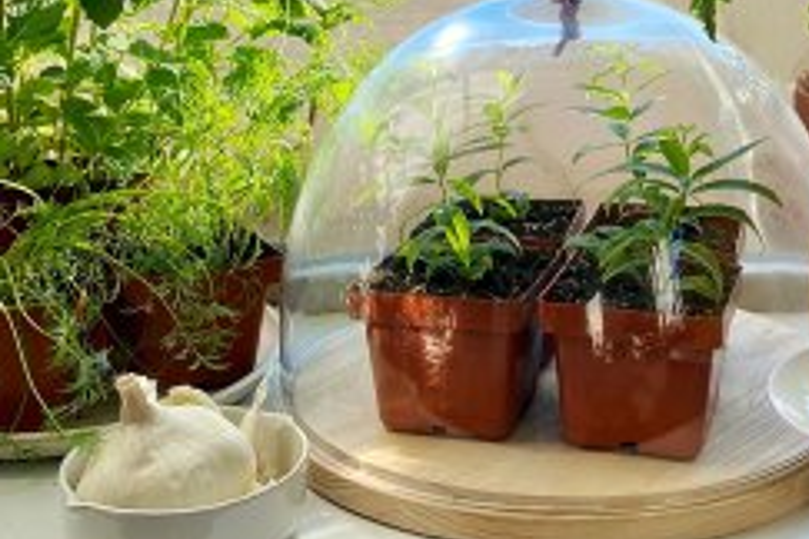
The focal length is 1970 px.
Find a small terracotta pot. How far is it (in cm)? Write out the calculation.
Location: (451, 360)
Opposite edges: (351, 311), (534, 384)
Apparent size = sqrt((534 - 351)^2 + (384 - 311)^2) = 197 px
Actual size ≈ 9.8 cm
Distance from the camera = focal length * actual size / apparent size = 1970 * 9.8 / 197 = 98.0 cm
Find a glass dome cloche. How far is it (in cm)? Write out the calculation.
Location: (534, 234)
Opposite edges: (287, 400), (760, 74)
Apparent size = sqrt((760 - 287)^2 + (400 - 74)^2) = 574 px
Actual size ≈ 31.2 cm
Distance from the camera = focal length * actual size / apparent size = 1970 * 31.2 / 574 = 107.1 cm
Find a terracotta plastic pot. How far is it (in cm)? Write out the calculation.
Location: (640, 364)
Opposite edges: (584, 444), (737, 224)
Apparent size = sqrt((737 - 584)^2 + (444 - 224)^2) = 268 px
Actual size ≈ 13.0 cm
Distance from the camera = focal length * actual size / apparent size = 1970 * 13.0 / 268 = 95.6 cm
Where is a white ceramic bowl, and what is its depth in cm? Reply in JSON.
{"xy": [191, 527], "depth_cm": 88.0}
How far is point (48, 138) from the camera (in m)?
1.056
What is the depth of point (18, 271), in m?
0.969
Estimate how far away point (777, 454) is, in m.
0.974
